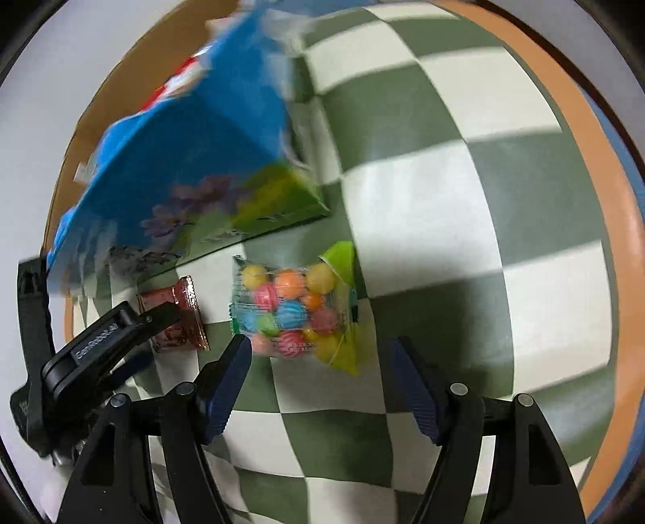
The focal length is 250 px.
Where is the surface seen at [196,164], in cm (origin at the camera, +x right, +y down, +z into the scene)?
(-4.5, -3.9, 7.5)

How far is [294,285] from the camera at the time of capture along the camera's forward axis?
0.13 metres

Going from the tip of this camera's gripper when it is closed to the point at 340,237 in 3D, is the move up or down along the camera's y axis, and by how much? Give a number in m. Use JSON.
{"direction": "up", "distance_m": 0.056}

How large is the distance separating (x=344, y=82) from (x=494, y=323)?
176 mm

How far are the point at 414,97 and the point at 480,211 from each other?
8.0 cm

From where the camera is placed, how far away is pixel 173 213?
4.08 inches

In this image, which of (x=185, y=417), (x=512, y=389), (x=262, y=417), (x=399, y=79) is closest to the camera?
(x=185, y=417)

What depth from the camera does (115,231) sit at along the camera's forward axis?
0.10 metres

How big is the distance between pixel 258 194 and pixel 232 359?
7.1cm

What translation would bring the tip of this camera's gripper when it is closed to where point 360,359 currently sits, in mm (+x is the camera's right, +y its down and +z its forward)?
(20, 11, 1)

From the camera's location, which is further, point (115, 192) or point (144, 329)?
point (144, 329)

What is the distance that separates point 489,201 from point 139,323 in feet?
0.73

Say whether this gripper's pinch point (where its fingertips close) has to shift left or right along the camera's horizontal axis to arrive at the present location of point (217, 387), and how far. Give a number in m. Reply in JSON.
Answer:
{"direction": "left", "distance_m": 0.036}

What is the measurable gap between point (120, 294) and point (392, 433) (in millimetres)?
305

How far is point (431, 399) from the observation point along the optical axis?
65 millimetres

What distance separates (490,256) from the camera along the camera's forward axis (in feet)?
0.34

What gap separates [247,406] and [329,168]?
0.561 feet

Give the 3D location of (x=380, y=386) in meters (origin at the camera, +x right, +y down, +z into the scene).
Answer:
(0.032, 0.063, 0.126)

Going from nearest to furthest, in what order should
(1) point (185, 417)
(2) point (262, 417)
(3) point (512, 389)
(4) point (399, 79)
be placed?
(1) point (185, 417) < (3) point (512, 389) < (4) point (399, 79) < (2) point (262, 417)

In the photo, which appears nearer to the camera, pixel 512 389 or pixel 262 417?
pixel 512 389

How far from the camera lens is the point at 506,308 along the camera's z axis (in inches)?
3.93

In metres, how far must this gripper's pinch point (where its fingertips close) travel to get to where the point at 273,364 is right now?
0.04

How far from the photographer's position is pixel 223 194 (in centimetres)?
10.0

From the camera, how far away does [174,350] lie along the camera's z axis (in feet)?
0.62

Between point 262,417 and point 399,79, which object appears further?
point 262,417

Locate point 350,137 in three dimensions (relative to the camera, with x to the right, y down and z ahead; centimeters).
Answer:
(1.7, -8.1, 13.2)

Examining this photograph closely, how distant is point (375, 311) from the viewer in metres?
0.13
